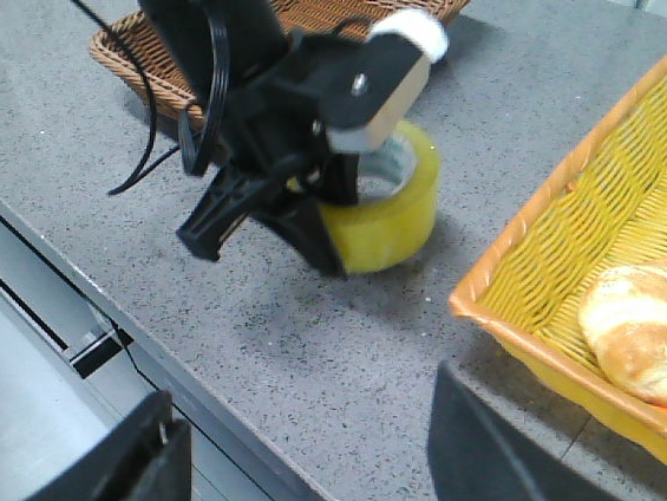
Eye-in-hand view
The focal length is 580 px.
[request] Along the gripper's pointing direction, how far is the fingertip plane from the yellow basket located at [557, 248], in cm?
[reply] 25.6 centimetres.
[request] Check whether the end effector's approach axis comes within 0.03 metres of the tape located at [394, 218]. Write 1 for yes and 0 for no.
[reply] 0
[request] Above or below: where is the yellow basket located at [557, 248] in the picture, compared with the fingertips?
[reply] Above.
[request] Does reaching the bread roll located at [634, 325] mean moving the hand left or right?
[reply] Right.
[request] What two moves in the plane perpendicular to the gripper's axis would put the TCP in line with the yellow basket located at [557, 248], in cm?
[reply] 16.3 centimetres right, 4.7 centimetres down.
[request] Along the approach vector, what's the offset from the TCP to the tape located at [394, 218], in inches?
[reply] 9.4 inches.
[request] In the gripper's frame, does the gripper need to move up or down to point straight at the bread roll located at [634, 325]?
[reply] Down.
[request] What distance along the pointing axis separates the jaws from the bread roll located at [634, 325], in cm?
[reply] 18.4 centimetres.
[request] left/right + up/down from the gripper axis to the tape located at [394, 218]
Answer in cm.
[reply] 5.6 centimetres right, 2.2 centimetres down.
